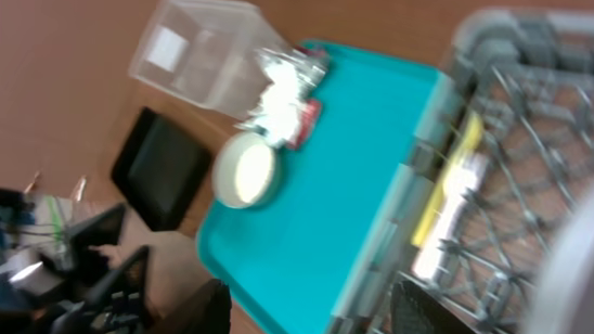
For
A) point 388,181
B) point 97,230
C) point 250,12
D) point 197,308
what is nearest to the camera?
point 197,308

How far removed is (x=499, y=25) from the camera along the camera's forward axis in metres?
0.32

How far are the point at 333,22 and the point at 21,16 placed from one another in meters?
0.67

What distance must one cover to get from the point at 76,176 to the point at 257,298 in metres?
0.71

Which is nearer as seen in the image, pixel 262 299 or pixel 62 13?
pixel 262 299

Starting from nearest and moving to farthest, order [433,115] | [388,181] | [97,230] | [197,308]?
1. [197,308]
2. [433,115]
3. [388,181]
4. [97,230]

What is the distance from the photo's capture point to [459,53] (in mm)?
333

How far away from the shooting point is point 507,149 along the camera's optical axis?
363mm

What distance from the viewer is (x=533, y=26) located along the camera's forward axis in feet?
0.99

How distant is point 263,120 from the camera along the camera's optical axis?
55.2 centimetres

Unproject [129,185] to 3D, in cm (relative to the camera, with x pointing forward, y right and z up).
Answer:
(80.5, -37.8, -4.3)

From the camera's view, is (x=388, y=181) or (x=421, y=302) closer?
(x=421, y=302)

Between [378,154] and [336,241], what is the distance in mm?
129

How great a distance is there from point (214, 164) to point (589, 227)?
1.903 feet

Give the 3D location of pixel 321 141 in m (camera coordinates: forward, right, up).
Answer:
(0.528, 0.037, 0.038)

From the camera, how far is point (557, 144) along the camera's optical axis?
0.34 m

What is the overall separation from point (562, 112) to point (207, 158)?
1.772 ft

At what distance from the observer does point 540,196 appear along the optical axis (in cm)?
33.8

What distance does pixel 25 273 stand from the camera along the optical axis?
38.8cm

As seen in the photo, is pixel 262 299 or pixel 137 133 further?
pixel 137 133

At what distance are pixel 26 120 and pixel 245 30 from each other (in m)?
0.63

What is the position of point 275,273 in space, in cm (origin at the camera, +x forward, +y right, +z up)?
(51.3, -3.0, -15.6)

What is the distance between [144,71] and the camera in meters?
0.76
